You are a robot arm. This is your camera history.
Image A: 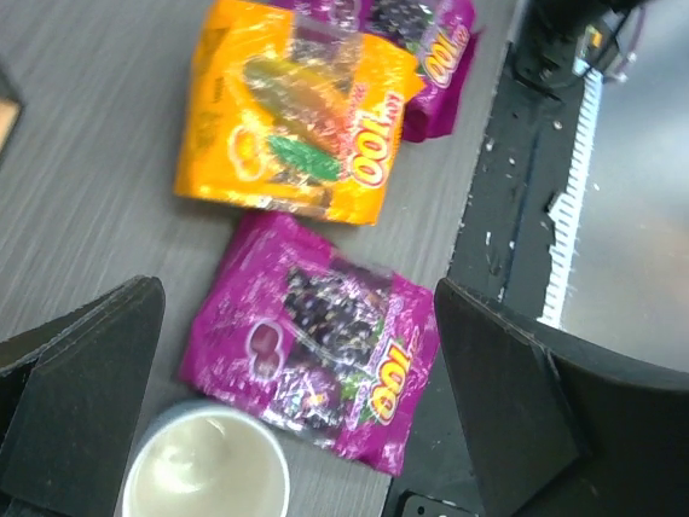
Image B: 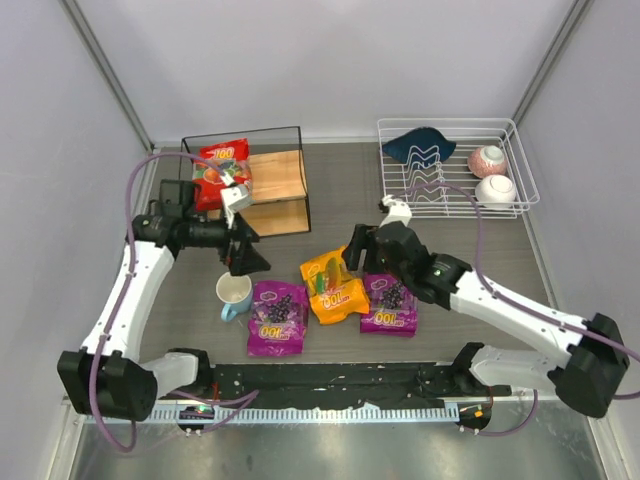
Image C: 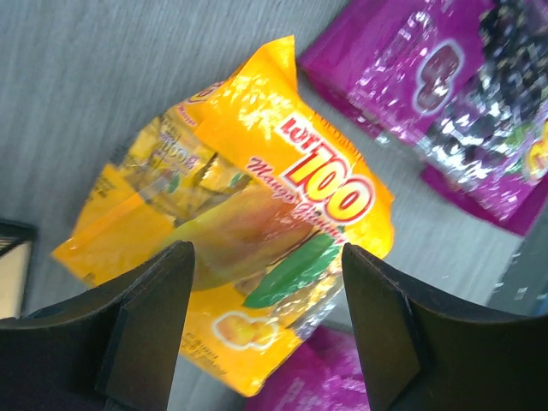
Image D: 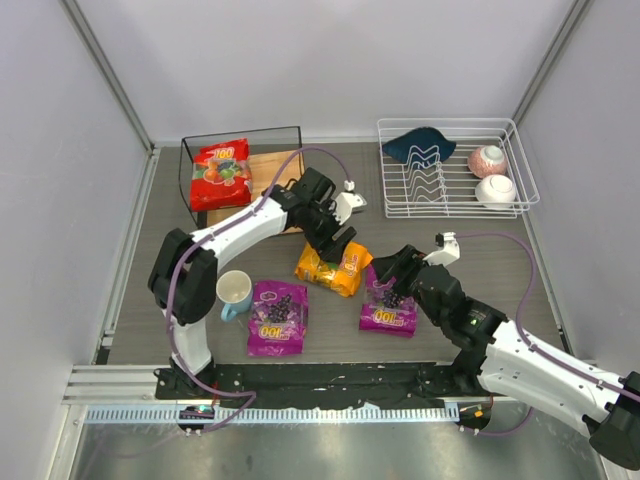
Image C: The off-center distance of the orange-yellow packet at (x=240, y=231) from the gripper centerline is 14 mm left.
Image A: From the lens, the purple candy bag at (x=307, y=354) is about 304 mm away.
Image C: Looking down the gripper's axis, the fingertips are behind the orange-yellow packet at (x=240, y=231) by 20 mm.
